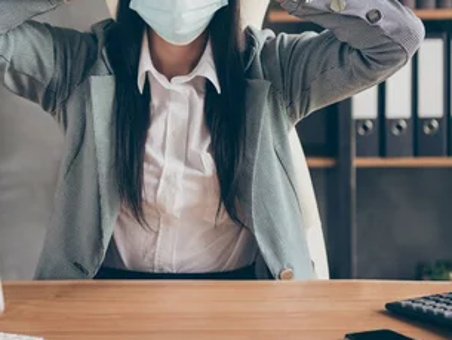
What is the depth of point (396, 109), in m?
2.941
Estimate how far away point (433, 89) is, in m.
2.920
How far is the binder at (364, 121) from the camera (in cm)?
295.3
